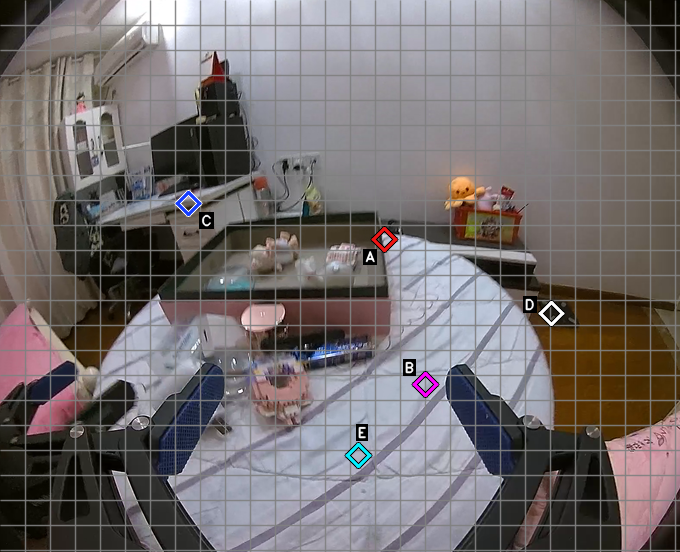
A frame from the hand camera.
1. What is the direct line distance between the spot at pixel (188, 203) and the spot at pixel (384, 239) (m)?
1.030m
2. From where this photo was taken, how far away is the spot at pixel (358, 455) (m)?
0.161m
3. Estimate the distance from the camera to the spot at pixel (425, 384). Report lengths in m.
0.210m
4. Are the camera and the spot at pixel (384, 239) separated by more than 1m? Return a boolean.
false
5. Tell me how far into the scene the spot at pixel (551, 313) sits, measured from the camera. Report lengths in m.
1.187m
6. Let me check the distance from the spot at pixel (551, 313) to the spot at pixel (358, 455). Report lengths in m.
1.605m
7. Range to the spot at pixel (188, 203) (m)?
1.073m
